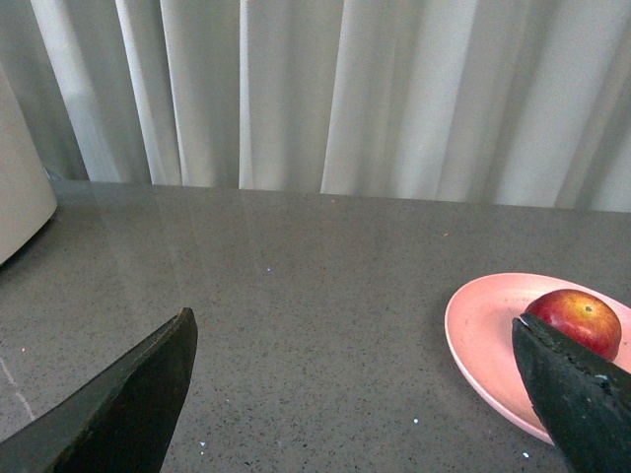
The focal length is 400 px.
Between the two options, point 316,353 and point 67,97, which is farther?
point 67,97

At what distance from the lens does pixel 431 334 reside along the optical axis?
0.427m

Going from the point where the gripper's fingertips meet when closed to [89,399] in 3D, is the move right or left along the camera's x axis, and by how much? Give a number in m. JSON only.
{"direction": "left", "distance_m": 0.048}

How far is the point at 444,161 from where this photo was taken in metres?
0.677

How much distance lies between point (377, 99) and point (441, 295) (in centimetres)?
34.0

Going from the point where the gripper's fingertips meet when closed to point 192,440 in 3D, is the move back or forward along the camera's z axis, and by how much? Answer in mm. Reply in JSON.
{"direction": "forward", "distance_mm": 222}

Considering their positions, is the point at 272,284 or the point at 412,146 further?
the point at 412,146

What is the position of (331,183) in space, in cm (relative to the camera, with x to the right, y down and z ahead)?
(3.1, -10.7, 72.3)

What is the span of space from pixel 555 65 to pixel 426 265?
36.3 centimetres

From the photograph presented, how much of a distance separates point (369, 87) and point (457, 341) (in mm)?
417

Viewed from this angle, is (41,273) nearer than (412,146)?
Yes

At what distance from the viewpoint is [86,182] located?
79.9cm

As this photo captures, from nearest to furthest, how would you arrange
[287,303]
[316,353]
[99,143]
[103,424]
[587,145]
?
1. [103,424]
2. [316,353]
3. [287,303]
4. [587,145]
5. [99,143]

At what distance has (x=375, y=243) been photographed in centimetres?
59.0

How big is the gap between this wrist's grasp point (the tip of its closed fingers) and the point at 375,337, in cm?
33.8

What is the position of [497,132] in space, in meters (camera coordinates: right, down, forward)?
(0.304, -0.183, 0.652)

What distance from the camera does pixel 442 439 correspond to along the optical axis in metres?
0.325

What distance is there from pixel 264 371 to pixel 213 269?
0.196 m

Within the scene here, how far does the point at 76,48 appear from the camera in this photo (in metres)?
0.629

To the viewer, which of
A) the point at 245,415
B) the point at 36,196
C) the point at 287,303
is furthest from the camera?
the point at 36,196

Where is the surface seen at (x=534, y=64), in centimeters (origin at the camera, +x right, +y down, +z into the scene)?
(33.5, -27.1, 59.4)

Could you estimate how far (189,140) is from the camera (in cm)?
70.3

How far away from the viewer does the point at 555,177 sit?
66.8 cm

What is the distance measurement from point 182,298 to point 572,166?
0.658 meters

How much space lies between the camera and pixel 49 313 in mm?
461

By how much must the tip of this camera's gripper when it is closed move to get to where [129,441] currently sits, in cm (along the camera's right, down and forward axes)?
(-4.3, 1.6, -2.9)

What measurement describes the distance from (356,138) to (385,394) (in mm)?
440
